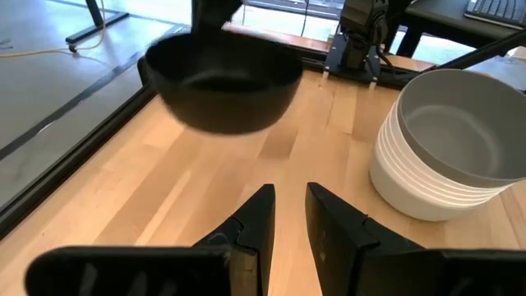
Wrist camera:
shift to point the jaws at the glossy black bowl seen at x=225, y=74 = left 6.1 centimetres, up 3.1 centimetres
remaining TCP advance to the glossy black bowl = 25.2 centimetres
